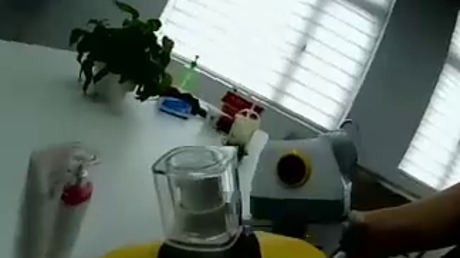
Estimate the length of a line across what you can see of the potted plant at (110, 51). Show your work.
Real size ≈ 34.3 cm
Endpoints: (77, 51), (171, 51)
Size in pixels = 171 - 77 = 94 px
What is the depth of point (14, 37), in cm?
289.9
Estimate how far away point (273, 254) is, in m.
0.088
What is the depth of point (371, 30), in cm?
221.7
